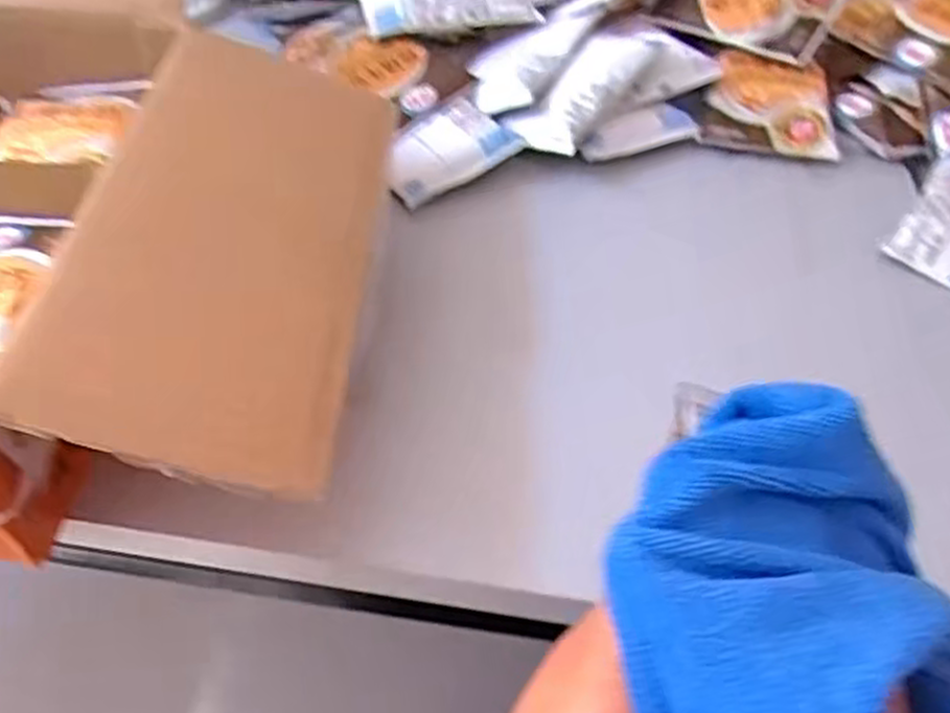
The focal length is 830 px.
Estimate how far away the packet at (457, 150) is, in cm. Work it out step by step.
Endpoints: (390, 190), (499, 122)
True span ≈ 8.9 cm
Span in the image = sqrt((499 - 390)^2 + (190 - 122)^2) = 128 px
Distance = focal length * true span / span in the image = 830 * 8.9 / 128 = 57.7 cm
